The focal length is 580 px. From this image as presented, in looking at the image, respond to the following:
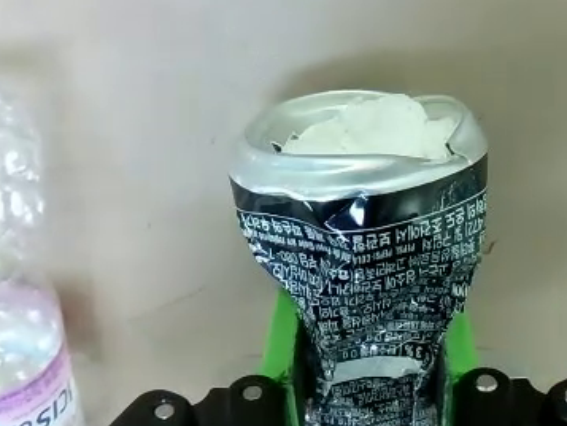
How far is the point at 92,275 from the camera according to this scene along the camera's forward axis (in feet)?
0.613

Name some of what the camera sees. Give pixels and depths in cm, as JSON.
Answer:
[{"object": "crushed dark can", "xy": [364, 255], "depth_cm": 10.7}]

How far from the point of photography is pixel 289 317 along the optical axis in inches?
4.98

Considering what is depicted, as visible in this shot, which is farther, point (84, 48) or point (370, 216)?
point (84, 48)

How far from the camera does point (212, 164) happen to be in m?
0.161

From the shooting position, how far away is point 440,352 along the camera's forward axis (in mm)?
118

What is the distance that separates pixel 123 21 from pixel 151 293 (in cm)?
8.7

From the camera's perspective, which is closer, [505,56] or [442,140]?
[442,140]

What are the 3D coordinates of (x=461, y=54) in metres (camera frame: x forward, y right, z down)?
(0.137, 0.044, -0.040)

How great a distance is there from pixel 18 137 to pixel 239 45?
7.0cm

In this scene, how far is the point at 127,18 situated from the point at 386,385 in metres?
0.112

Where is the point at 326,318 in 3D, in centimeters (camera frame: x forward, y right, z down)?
(11.5, 0.8, 2.1)

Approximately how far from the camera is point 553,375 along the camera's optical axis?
7.19 inches

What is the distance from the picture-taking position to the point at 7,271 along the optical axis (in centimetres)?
15.9

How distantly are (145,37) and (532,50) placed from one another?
0.333 ft

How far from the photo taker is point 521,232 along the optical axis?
158 millimetres

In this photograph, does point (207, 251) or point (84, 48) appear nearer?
point (84, 48)

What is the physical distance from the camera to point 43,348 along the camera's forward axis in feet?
0.541
